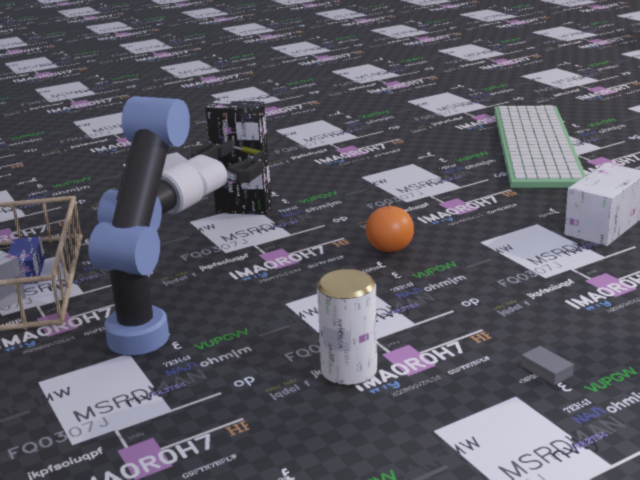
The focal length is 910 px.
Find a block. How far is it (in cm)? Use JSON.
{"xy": [547, 365], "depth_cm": 104.7}
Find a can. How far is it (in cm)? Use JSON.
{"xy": [347, 326], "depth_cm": 101.8}
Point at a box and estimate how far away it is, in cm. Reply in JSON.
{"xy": [244, 133], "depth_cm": 146.1}
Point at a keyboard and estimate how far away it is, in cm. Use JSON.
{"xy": [537, 147], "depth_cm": 170.4}
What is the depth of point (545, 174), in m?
1.580
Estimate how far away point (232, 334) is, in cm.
117.3
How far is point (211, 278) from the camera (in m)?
1.318
